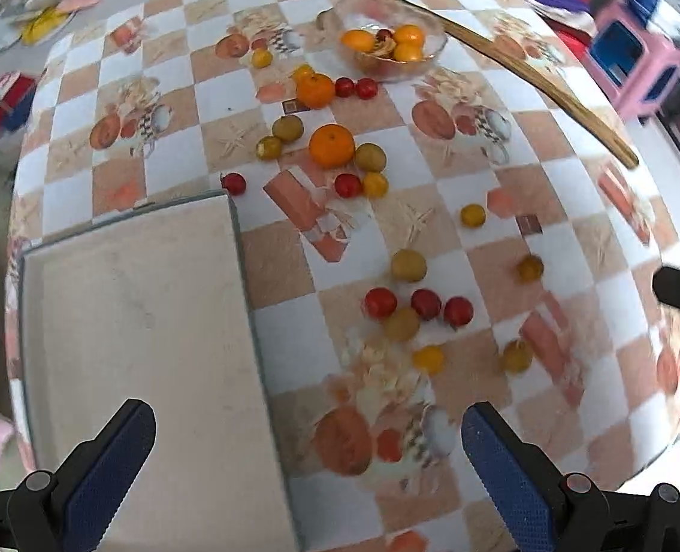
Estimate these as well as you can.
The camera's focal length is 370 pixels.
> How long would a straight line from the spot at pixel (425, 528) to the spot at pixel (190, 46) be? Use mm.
About 553 mm apart.
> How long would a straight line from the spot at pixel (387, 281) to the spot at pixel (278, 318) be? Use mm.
About 88 mm apart.
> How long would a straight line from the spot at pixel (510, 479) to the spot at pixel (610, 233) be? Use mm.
About 349 mm apart.
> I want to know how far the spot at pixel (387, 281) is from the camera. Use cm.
Approximately 28.6 cm.
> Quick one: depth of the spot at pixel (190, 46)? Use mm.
Depth: 364 mm.
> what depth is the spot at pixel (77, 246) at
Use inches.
Its depth is about 10.6 in.
